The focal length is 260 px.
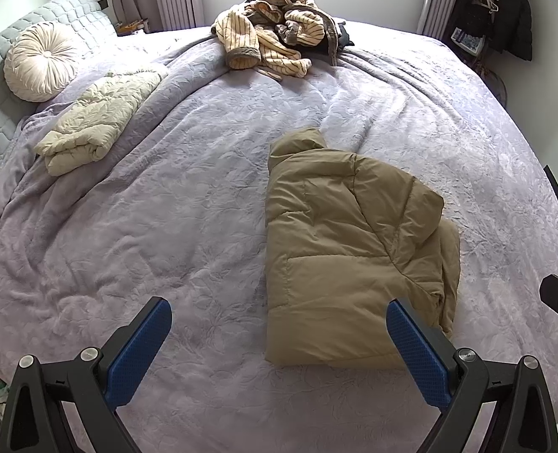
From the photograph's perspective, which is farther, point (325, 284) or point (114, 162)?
point (114, 162)

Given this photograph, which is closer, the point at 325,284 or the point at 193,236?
the point at 325,284

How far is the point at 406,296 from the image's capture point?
29.2cm

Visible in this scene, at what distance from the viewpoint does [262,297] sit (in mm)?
392

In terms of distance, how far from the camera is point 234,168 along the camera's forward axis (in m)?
0.532

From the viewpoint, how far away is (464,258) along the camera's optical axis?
423 millimetres

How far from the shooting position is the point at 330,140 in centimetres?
56.2

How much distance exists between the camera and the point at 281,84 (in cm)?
70.0

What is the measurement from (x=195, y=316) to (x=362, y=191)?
31.1 centimetres

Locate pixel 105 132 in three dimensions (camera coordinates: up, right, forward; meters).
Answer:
(0.209, -0.387, 0.459)

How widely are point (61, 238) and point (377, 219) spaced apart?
0.636 metres

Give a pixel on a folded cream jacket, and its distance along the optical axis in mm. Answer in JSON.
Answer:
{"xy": [98, 122], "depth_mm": 475}

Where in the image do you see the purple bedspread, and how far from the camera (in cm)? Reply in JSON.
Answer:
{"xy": [191, 198], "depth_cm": 50.1}

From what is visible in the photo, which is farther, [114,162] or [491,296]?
[114,162]

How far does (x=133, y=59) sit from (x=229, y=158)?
82.7 cm

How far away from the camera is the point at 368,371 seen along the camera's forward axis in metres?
0.331

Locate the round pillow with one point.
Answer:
(39,61)

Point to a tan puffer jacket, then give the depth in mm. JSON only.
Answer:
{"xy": [352, 256], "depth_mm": 316}

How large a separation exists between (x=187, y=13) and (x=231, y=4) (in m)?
0.310

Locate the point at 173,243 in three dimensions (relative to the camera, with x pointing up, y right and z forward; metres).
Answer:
(-0.032, -0.193, 0.450)

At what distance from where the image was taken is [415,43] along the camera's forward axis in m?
0.958
